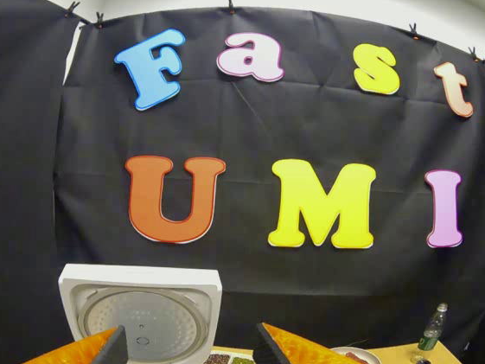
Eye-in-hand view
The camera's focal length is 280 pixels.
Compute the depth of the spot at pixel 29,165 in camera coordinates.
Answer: ~0.652m
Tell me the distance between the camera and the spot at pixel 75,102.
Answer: ~0.782m
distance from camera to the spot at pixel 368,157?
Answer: ~0.812m
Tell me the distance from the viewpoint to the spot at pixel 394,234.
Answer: ~0.764m
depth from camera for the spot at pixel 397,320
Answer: ~0.727m
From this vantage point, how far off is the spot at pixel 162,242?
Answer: ~0.775m
